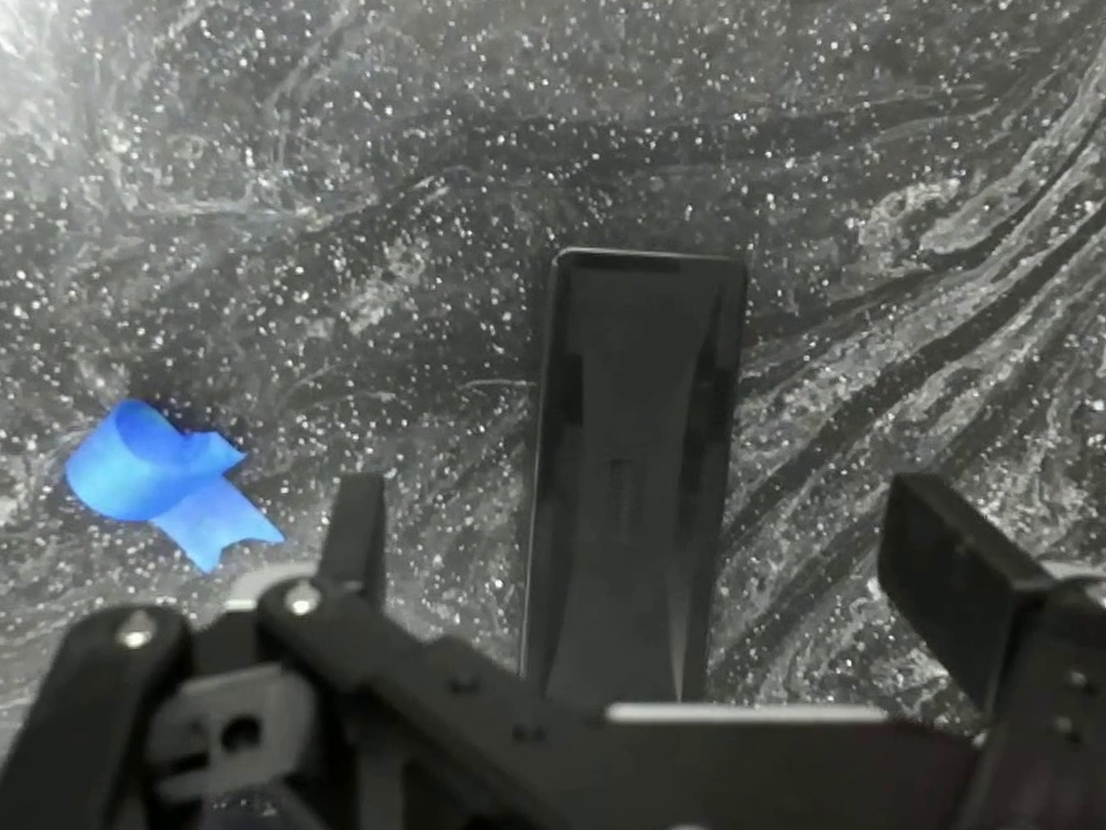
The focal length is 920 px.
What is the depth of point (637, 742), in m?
0.085
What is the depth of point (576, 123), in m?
0.241
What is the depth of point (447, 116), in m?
0.242
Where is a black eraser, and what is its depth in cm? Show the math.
Position in the image: (635, 427)
Endpoints: (535, 473), (726, 485)
Size in the image = sqrt((726 - 535)^2 + (485 - 473)^2) = 191 px
Physical size: about 5.3 cm
Depth = focal length * physical size / size in the image = 920 * 5.3 / 191 = 25.5 cm
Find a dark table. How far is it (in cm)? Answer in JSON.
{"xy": [352, 177], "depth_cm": 24.5}
